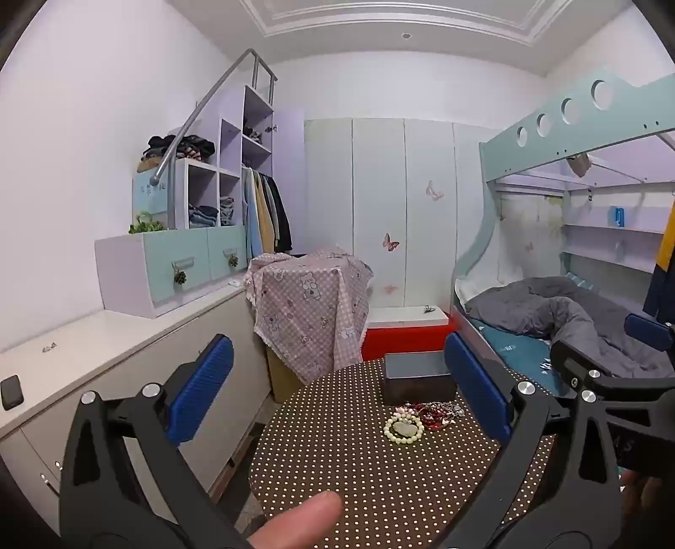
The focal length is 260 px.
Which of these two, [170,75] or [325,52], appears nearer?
[170,75]

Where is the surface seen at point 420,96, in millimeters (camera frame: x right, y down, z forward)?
(645, -1302, 1687)

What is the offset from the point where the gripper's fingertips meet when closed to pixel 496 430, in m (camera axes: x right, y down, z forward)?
(0.051, 0.020, -0.072)

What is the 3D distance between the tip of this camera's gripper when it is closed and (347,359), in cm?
110.8

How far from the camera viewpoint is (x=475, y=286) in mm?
1741

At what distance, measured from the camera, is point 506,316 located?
1257mm

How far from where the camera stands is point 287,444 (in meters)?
0.336

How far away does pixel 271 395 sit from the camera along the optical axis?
54.22 inches

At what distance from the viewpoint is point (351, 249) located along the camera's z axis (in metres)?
1.917

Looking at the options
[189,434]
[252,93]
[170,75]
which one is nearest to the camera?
[189,434]

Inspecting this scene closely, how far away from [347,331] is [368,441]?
825mm

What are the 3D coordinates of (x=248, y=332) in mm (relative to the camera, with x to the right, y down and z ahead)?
(-437, 343, 1177)

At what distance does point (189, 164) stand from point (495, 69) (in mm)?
2518

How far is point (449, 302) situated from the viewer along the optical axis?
189.4 centimetres

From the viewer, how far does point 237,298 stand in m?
1.102

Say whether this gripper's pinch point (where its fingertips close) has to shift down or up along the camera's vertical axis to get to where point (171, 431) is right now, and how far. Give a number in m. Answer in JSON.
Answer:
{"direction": "down", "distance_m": 0.019}

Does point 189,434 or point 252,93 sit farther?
point 252,93

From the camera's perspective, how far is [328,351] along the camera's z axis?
4.013 feet

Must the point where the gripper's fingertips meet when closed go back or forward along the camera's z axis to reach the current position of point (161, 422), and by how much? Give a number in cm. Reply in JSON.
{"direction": "back", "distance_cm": 7.8}

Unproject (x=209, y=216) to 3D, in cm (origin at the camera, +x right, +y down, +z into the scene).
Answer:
(-58.6, -20.4, 106.6)

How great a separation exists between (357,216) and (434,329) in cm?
95.8

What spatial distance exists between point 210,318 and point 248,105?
142.4cm

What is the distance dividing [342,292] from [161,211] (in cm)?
88.2

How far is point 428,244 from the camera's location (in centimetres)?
185.2

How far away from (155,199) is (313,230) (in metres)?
1.192

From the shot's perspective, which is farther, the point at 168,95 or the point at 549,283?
the point at 549,283

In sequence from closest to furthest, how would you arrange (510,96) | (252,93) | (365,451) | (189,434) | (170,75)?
(189,434), (365,451), (170,75), (252,93), (510,96)
